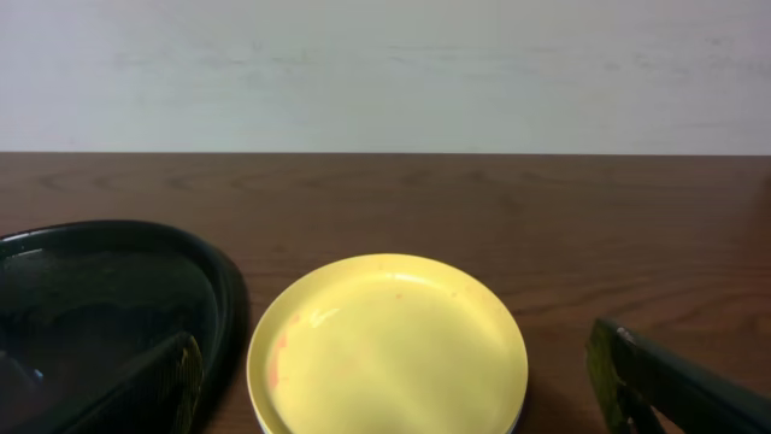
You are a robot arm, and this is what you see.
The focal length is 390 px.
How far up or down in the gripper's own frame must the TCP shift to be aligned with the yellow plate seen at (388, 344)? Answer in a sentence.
You'd move 13 cm down.
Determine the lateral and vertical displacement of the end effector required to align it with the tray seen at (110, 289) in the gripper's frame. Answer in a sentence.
The gripper should go 25 cm to the left and 14 cm down.
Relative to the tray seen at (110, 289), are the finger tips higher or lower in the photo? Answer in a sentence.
The finger tips are lower in the photo.
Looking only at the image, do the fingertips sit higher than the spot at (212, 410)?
Yes.
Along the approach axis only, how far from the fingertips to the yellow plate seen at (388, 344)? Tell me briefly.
Around 15 cm forward.
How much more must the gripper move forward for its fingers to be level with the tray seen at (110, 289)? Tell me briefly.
Roughly 22 cm ahead of the tips.
